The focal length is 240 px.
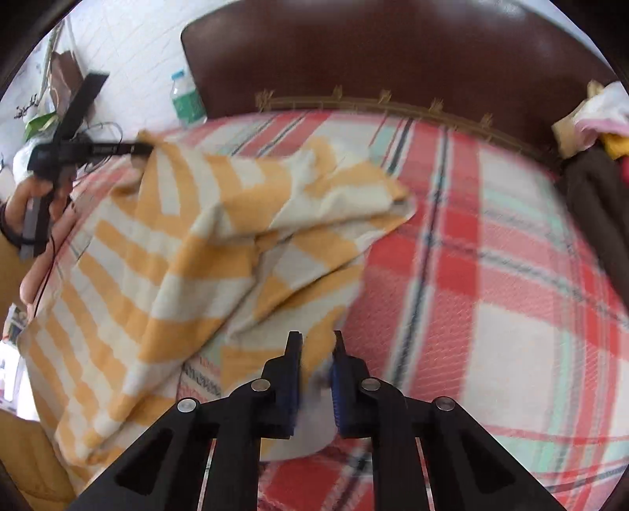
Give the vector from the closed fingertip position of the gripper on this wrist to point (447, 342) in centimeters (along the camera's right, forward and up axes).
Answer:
(8.3, 0.6, -0.7)

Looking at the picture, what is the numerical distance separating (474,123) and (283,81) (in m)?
0.290

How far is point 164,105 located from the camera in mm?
378

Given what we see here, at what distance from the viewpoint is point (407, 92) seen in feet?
0.807

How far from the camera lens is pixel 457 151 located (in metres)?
0.235

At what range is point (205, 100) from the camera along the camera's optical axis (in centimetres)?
33.9

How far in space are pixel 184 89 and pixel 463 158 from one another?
1.702 ft

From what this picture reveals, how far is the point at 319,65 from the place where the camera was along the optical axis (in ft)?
0.827

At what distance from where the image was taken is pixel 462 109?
0.231 metres

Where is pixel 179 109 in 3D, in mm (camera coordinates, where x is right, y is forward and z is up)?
(-286, 366, 349)

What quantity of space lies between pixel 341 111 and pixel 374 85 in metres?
0.070

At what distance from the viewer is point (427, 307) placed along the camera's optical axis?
5.91 inches

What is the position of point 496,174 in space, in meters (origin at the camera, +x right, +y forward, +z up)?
(0.213, 0.209, 0.118)

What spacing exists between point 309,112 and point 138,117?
1.616 ft

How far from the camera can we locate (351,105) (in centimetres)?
29.1

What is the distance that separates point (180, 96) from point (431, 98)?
46.8 centimetres

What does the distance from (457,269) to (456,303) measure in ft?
0.094

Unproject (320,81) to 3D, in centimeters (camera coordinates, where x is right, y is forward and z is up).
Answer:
(0.8, 27.2, 28.3)

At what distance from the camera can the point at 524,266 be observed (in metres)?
0.147
